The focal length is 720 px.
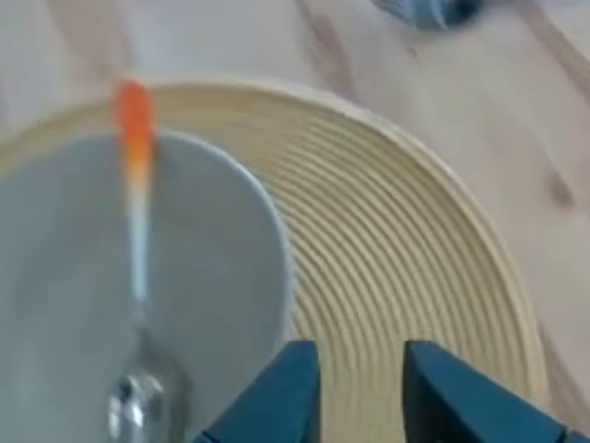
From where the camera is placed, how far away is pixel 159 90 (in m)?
0.420

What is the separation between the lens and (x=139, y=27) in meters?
0.450

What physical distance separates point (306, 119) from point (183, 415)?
6.58 inches

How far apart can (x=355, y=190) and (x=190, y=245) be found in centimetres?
8.7

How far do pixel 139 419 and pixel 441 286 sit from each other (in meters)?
0.147

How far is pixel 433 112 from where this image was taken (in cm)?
38.2

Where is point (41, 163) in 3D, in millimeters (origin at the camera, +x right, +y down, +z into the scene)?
(-113, -26, 327)

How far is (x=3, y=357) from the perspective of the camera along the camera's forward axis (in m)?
0.334

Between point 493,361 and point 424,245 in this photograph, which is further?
point 424,245

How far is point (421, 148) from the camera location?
1.209 ft

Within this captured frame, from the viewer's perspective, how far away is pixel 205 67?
1.393 feet

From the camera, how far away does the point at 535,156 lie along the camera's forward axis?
0.359m

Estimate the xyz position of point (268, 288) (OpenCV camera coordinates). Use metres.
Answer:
(-0.011, 0.028, 0.306)

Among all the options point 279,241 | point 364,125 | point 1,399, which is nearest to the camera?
point 279,241

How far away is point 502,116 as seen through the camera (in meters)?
0.373

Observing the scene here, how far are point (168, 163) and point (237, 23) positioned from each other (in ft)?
0.490

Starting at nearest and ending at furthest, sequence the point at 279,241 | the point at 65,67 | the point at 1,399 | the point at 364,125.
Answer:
the point at 279,241
the point at 1,399
the point at 364,125
the point at 65,67

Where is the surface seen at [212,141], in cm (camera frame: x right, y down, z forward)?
(-4.4, -4.3, 39.6)

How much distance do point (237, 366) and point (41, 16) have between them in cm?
28.0

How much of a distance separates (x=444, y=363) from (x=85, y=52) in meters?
0.401

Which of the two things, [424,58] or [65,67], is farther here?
[65,67]

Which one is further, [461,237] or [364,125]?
[364,125]

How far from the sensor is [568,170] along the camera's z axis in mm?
352
